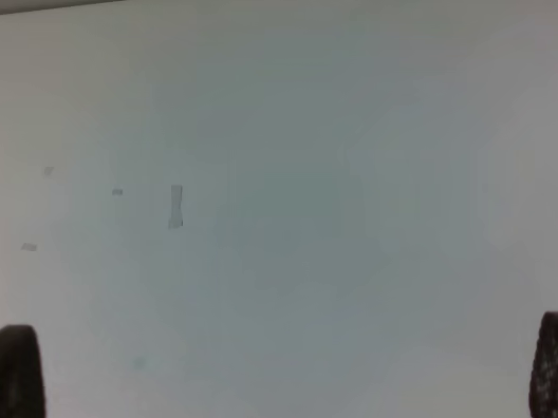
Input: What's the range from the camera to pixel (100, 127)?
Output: 21.1 in.
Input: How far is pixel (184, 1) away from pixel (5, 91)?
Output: 7.5 in.
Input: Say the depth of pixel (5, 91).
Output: 22.5 in.
